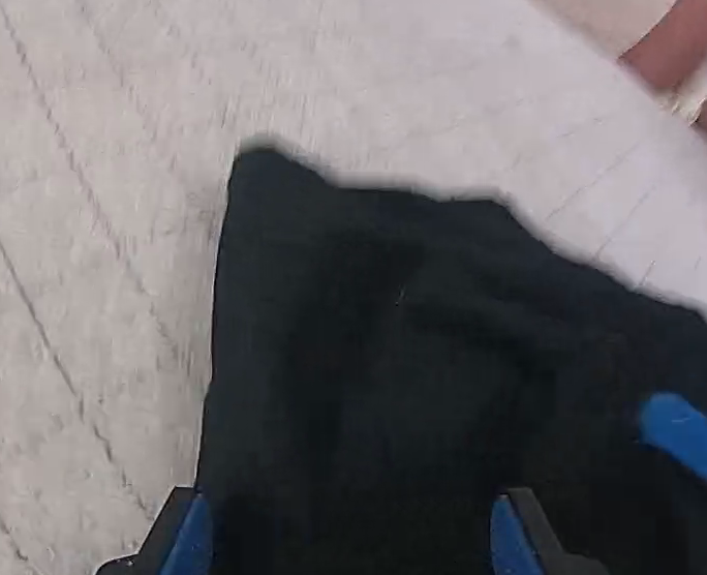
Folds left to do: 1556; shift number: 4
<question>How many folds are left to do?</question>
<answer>1556 folds</answer>
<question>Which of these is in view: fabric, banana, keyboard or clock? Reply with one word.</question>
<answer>Fabric</answer>
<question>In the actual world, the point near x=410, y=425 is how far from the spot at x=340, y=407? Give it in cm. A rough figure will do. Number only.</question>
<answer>2</answer>
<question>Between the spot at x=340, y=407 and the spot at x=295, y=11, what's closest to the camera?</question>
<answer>spot at x=340, y=407</answer>
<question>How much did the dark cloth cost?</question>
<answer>The photo can't show what the dark cloth cost.</answer>
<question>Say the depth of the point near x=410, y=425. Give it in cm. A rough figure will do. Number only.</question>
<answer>18</answer>
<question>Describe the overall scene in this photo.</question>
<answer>A dark piece of fabric lies across a pale, pinkish surface marked with thin lines. Blue-and-dark gripper tips reach in from the bottom edge, and another blue shape shows at the right. A reddish-brown object is partly visible in the top right corner, and the picture is somewhat blurred.</answer>
